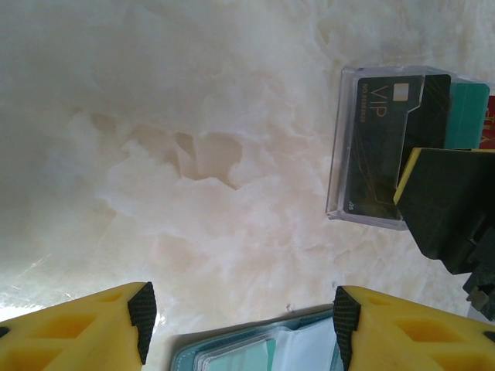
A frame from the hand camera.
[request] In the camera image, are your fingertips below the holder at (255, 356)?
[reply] No.
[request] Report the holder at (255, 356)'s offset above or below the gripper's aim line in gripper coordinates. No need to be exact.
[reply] Go 10 cm down.
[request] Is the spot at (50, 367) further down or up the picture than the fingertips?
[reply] In the picture, the spot at (50, 367) appears further down.
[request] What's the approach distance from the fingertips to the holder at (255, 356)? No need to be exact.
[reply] Roughly 5 cm ahead of the tips.
